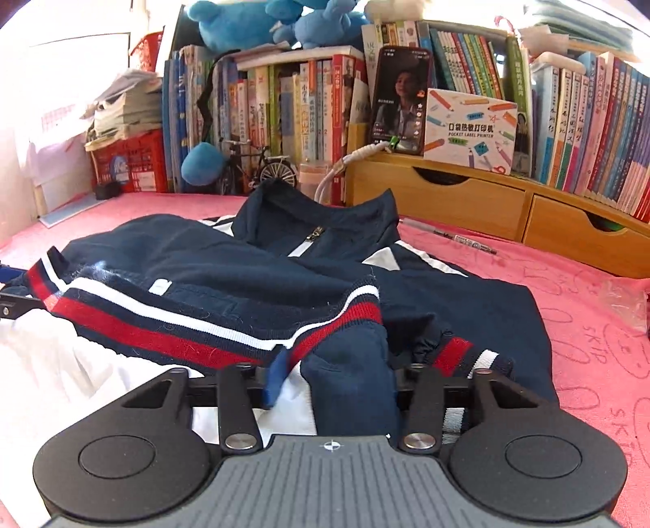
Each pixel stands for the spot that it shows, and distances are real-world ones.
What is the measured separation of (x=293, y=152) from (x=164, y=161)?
10.52 inches

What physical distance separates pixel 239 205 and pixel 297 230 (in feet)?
0.525

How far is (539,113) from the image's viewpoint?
0.294 meters

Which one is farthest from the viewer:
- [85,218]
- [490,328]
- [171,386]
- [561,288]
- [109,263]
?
[85,218]

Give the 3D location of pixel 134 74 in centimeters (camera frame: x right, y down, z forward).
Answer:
(-38.5, -40.2, 39.6)

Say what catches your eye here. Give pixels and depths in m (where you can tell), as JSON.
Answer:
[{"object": "navy cloth", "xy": [349, 386]}, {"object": "phone", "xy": [400, 102], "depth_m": 0.365}, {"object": "striped cuff", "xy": [459, 353], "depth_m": 0.161}]

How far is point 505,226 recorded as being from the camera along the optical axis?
0.346 meters

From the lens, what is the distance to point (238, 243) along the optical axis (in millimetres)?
286

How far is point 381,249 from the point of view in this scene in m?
0.271

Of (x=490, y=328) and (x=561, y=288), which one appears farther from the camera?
(x=561, y=288)

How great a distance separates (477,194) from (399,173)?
0.349 ft

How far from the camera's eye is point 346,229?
342 millimetres

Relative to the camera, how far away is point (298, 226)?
35.5 cm

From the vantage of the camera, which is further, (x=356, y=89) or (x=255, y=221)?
(x=356, y=89)

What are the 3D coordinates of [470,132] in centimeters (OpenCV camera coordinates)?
(16.9, -18.1, 31.3)

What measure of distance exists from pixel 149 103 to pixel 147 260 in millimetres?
422

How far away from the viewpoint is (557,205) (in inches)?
11.73

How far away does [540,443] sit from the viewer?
4.7 centimetres
